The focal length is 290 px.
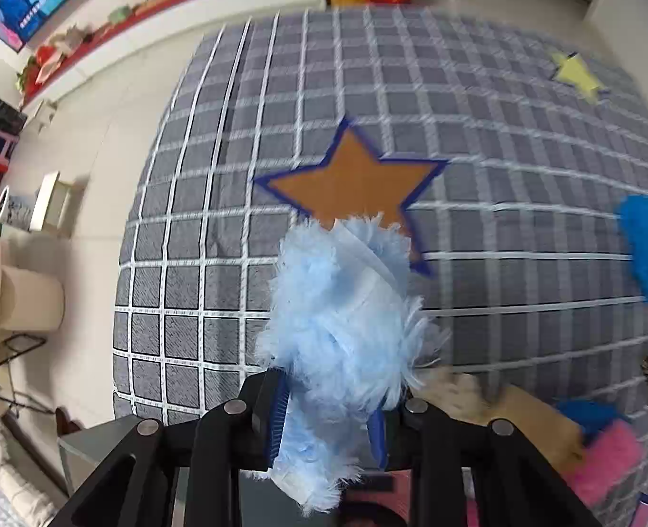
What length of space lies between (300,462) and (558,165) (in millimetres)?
381

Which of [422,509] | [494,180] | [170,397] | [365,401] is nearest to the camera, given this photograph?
[422,509]

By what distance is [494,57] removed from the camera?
0.28 m

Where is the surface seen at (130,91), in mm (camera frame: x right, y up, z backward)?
(-262, 237, -281)

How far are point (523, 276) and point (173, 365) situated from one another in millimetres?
322

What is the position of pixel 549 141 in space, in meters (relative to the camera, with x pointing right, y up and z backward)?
(0.274, 0.154, -0.255)

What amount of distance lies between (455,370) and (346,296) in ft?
0.60

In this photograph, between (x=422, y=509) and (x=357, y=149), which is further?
(x=357, y=149)

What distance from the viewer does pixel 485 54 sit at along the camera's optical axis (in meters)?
0.28

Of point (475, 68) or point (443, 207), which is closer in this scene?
point (443, 207)

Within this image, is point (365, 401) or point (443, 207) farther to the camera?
point (443, 207)

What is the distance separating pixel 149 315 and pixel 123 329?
0.109 feet

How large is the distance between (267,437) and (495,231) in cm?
25.1

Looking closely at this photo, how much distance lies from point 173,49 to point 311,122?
26.6 centimetres

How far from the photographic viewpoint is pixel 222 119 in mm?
255

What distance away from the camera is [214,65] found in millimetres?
271

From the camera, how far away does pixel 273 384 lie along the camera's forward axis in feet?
0.29

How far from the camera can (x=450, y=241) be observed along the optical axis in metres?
0.23

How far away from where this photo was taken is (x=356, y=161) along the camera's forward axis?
24.5 cm

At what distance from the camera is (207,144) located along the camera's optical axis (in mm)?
249

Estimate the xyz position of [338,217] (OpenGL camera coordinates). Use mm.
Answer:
(12, 37, -235)

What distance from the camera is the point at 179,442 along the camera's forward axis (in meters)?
0.06

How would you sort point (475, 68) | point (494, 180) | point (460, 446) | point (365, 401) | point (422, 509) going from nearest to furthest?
point (422, 509)
point (460, 446)
point (365, 401)
point (494, 180)
point (475, 68)
